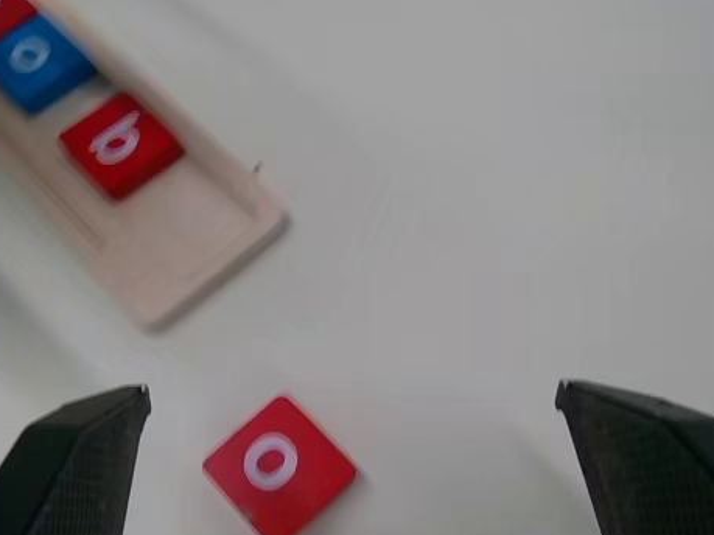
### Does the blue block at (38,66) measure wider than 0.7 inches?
Yes.

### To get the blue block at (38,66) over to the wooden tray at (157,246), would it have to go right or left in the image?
right

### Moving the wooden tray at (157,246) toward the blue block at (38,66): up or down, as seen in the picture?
up

